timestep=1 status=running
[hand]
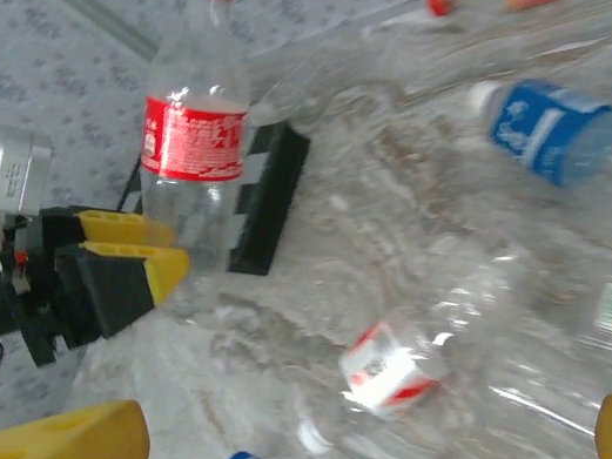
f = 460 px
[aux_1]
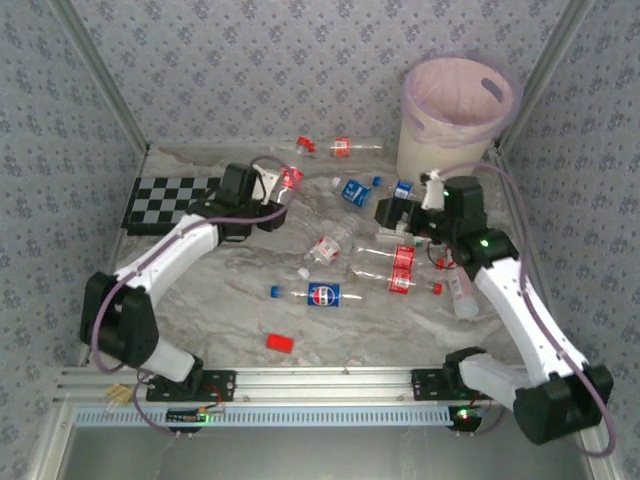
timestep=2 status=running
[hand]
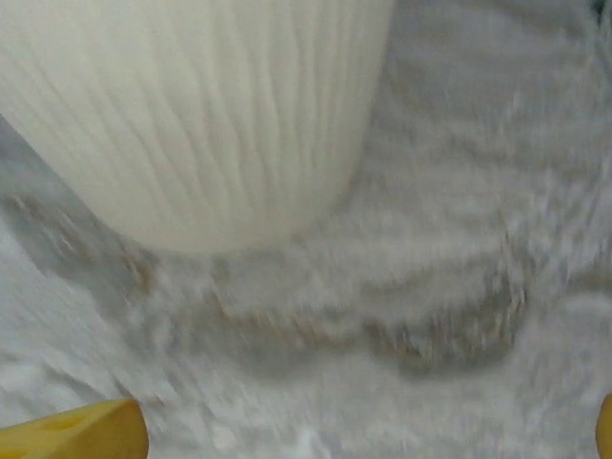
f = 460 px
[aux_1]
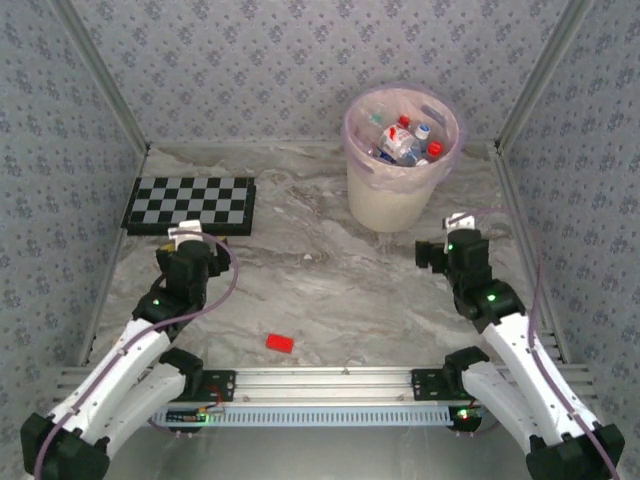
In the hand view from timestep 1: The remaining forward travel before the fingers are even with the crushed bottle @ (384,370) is 18.0 cm.
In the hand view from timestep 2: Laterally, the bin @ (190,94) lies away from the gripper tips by 7.3 cm left.
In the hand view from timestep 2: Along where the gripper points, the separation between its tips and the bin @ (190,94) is 12.5 cm.
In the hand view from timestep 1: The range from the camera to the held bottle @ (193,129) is 27.9 cm.
